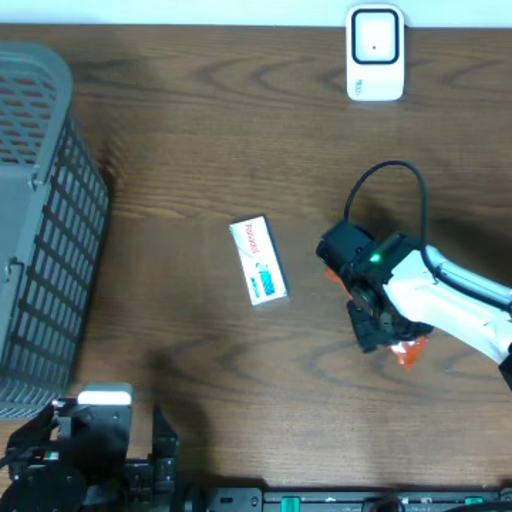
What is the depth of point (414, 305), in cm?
61.1
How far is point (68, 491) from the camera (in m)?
0.451
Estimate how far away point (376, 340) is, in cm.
81.1
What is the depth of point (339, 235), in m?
0.730
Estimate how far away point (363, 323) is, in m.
0.820
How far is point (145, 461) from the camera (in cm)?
56.5
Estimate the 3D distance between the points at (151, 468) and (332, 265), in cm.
29.7
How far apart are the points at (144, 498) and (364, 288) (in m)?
0.282
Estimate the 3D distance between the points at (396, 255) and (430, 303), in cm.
8.1
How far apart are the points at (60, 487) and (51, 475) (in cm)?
1.3
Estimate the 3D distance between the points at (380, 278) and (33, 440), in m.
0.338
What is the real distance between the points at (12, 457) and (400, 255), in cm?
39.1
